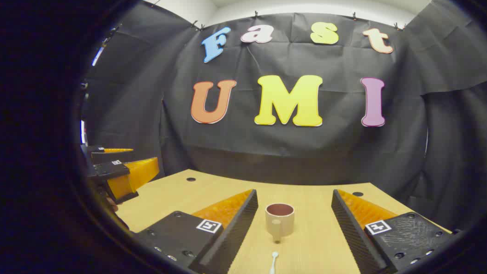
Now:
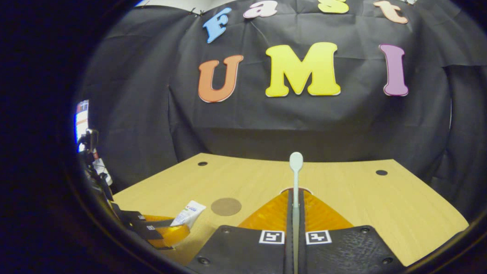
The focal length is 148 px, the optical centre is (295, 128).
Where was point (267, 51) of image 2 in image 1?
[259, 80]
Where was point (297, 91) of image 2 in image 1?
[284, 121]
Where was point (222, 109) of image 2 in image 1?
[212, 131]
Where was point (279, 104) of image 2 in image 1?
[267, 131]
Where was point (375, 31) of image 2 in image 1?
[359, 63]
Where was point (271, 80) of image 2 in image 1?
[260, 108]
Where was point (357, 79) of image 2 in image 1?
[338, 112]
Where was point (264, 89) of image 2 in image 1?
[253, 117]
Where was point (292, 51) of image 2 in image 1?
[282, 82]
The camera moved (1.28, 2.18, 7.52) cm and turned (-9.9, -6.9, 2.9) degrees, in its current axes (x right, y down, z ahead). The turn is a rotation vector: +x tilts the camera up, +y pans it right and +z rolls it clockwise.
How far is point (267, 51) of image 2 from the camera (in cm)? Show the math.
Match in image 1: (259, 80)
Lens distortion: too large to triangulate
Depth by eye: about 67.8 cm
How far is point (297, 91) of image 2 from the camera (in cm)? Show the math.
Match in image 1: (284, 121)
Lens distortion: too large to triangulate
Depth by eye: about 68.0 cm
